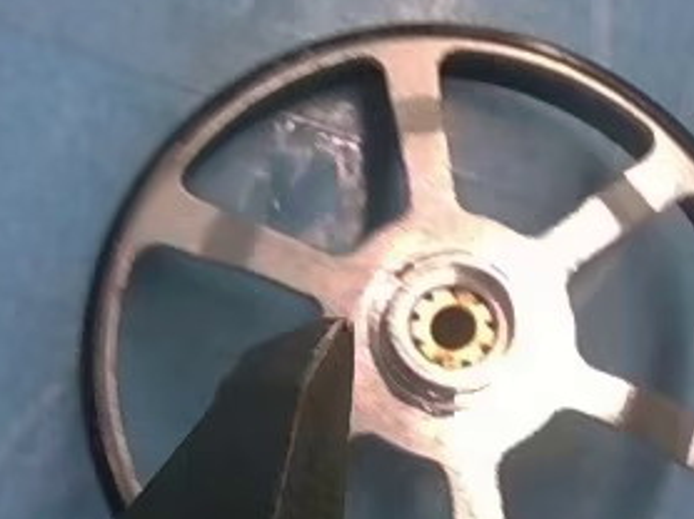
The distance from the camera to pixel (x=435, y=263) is 5.0 inches.
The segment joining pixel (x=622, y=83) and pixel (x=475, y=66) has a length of 0.9 inches.
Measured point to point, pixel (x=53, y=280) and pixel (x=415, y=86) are 2.4 inches apart.
